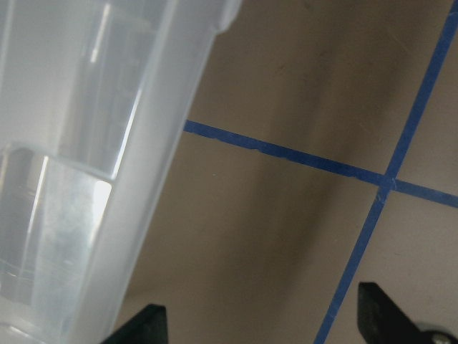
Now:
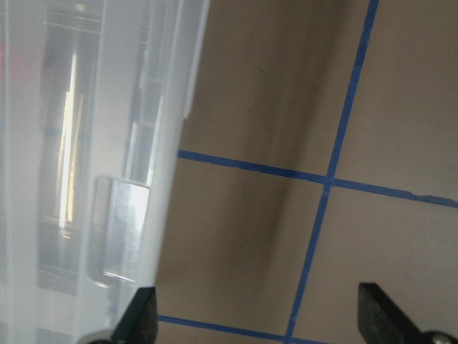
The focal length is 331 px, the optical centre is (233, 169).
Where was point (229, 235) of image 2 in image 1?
[235, 245]
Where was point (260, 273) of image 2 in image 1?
[273, 301]
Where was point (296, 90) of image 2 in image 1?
[358, 42]
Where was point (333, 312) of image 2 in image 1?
out of view
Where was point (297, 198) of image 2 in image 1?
[338, 202]
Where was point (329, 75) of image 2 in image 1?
[411, 23]
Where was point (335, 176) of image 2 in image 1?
[397, 177]
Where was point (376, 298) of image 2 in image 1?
on the gripper
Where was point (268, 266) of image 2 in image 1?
[285, 293]
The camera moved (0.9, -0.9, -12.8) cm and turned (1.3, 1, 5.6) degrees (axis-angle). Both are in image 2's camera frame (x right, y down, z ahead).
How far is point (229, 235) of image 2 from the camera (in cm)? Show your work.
Same point in image 1: (235, 245)
Lens distortion: small
Corrected for the turn = (235, 245) rotated by (-1.3, -1, -5.6) degrees = (237, 253)
Parallax in y = 253 - 235 = 18 px
Pixels from centre = 253 - 169 = 84 px
Depth = (focal length * move down - pixels from centre * move ahead) / parallax = (331 * (-0.9) - 84 * (-12.8)) / 18 = (-297.9 - (-1075.2)) / 18 = 777.3 / 18 = 43.2 cm
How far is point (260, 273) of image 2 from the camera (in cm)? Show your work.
Same point in image 1: (273, 301)
Lens distortion: small
Corrected for the turn = (273, 301) rotated by (-1.3, -1, -5.6) degrees = (281, 305)
Parallax in y = 305 - 273 = 32 px
Pixels from centre = 305 - 169 = 136 px
Depth = (focal length * move down - pixels from centre * move ahead) / parallax = (331 * (-0.9) - 136 * (-12.8)) / 32 = (-297.9 - (-1740.8)) / 32 = 1442.9 / 32 = 45.1 cm
